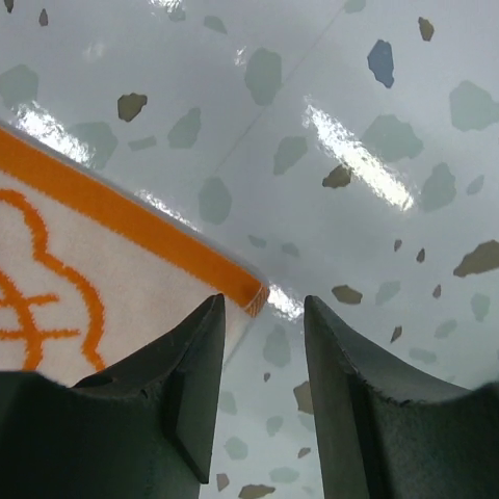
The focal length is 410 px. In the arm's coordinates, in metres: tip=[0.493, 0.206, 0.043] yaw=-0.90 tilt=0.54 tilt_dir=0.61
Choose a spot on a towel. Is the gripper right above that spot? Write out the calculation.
Towel: at (54, 274)
Spot straight below the gripper: (261, 277)
Gap right in the picture ≈ -0.088 m
Gap up in the picture ≈ 0.002 m
Picture right, in the arm's axes = (cos(yaw), sin(yaw)) = (cos(-0.90), sin(-0.90)) = (0.622, -0.783)
Picture up, in the arm's axes = (-sin(yaw), cos(yaw)) = (0.783, 0.622)
Move = gap right × picture right + gap up × picture up = -0.088 × (0.622, -0.783) + 0.002 × (0.783, 0.622) = (-0.053, 0.070) m
Target = tip + move = (0.493, 0.206) + (-0.053, 0.070) = (0.440, 0.276) m
Length of the move = √((-0.053)² + 0.070²) = 0.088 m
Lined up (within 0.02 m)? 0.088 ≥ 0.02, so no
